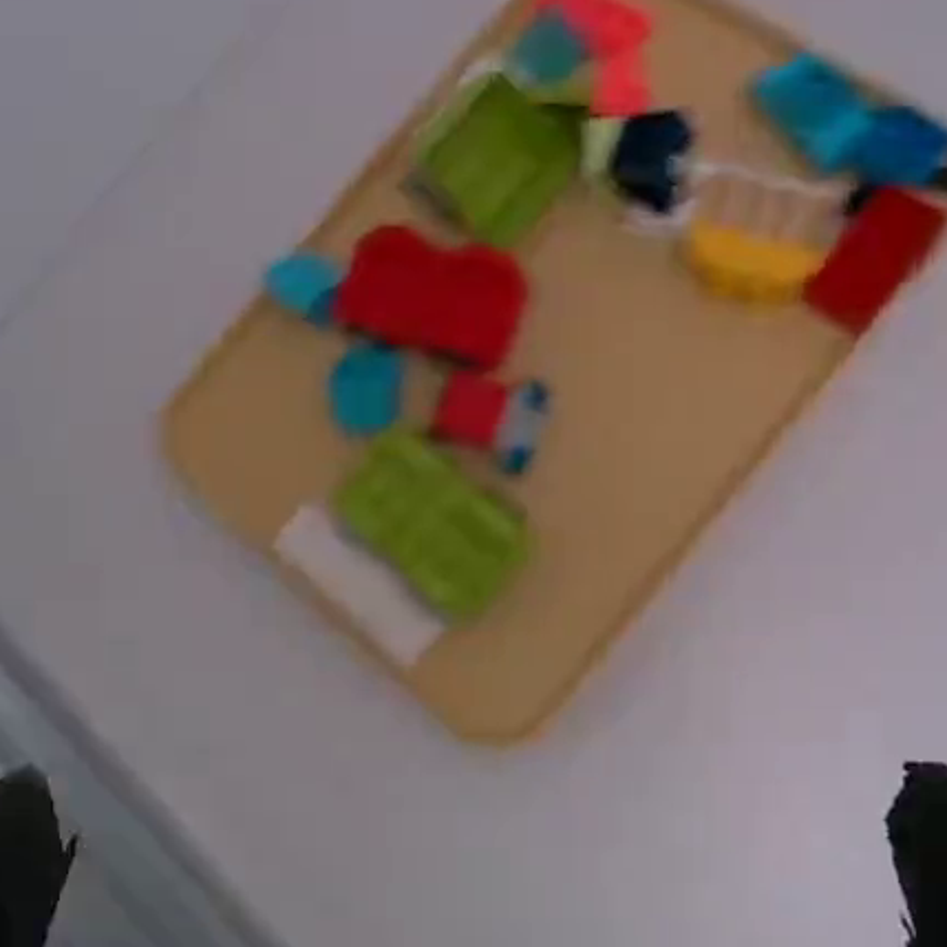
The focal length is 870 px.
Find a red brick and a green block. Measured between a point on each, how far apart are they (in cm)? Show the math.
Red brick: pixel (875, 254), depth: about 40.0 cm
Green block: pixel (431, 519), depth: about 41.4 cm
Gap across the image: about 24.2 cm
Depth gap = 41.4 - 40.0 = 1.4 cm
Distance = sqrt(gap across the image^2 + depth gap^2) = sqrt(24.2^2 + 1.4^2) = 24.2 cm
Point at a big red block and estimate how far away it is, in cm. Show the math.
Location: (431, 299)
Edge pixels: (352, 269), (519, 319)
Apparent size = sqrt((519 - 352)^2 + (319 - 269)^2) = 174 px
Physical size: about 9.1 cm
Distance = focal length * physical size / apparent size = 870 * 9.1 / 174 = 45.5 cm
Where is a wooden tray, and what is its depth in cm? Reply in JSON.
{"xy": [639, 453], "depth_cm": 42.4}
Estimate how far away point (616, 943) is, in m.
0.387
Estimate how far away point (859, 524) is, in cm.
40.0
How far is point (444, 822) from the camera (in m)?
0.411
